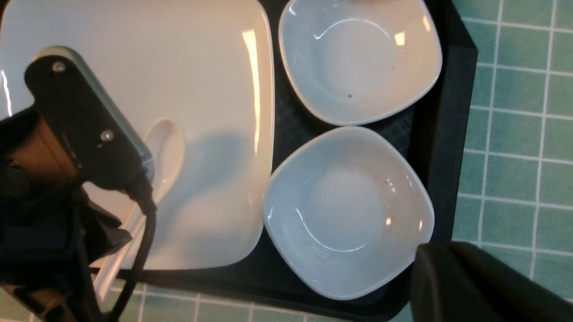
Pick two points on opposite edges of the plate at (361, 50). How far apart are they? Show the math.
Actual size ≈ 13.1 cm
Edges: (283, 62), (441, 62)
Size in pixels = 441 - 283 = 158 px
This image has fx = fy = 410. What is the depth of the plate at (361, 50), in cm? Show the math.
Distance = focal length × actual size / size in pixels = 410 × 13.1 / 158 = 34.0 cm
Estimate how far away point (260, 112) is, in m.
0.359
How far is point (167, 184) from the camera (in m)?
0.357
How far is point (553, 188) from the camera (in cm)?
36.7
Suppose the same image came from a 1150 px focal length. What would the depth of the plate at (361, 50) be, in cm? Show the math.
Distance = focal length × actual size / size in pixels = 1150 × 13.1 / 158 = 95.3 cm
